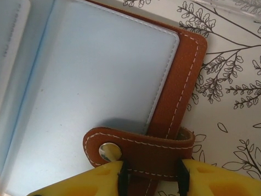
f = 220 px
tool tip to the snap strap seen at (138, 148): 0.6 inches
